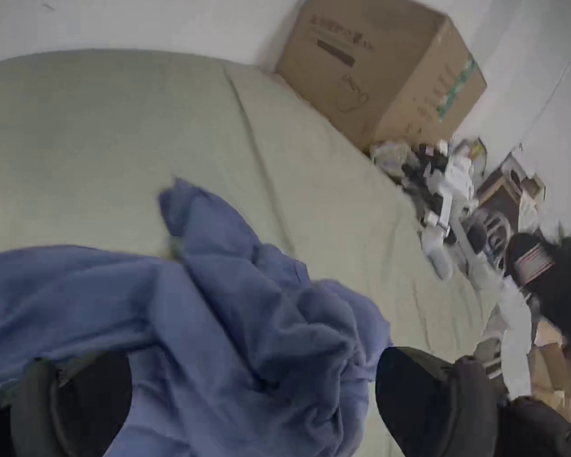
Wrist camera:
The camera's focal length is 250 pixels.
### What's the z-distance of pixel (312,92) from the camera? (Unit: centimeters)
86.1 cm

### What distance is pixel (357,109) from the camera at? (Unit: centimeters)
72.5 cm

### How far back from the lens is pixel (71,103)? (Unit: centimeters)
33.0 cm

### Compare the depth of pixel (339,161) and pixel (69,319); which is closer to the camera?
pixel (69,319)

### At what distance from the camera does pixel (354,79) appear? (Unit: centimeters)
71.3 cm

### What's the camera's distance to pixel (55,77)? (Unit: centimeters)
36.3 cm

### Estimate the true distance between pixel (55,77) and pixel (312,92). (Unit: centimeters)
82.0 cm

